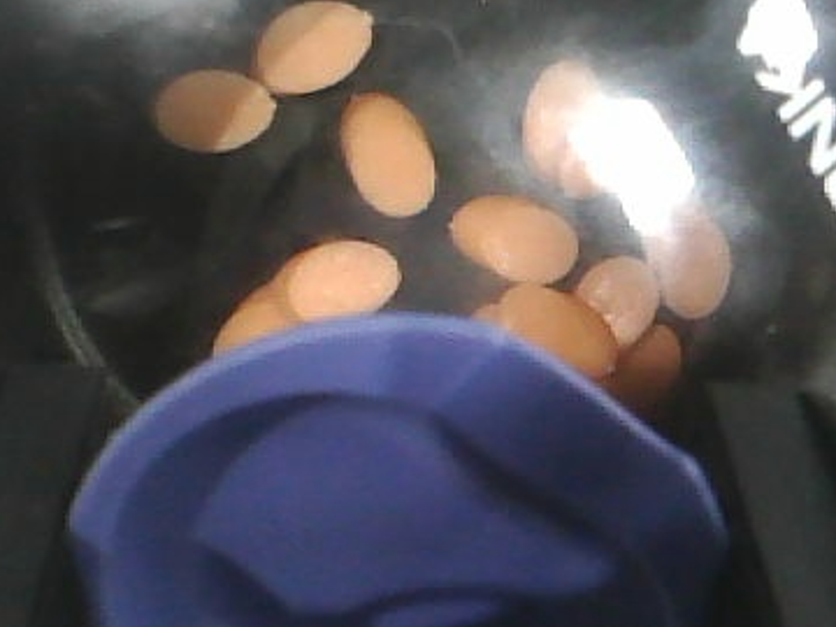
(1) how wide would u say the ham is
In centimeters, please.
Solution: ~1.8 cm
(2) depth of the ham
In centimeters, please.
Solution: ~23.3 cm
(3) What's the physical length of the ham, in centimeters?
Solution: ~2.7 cm
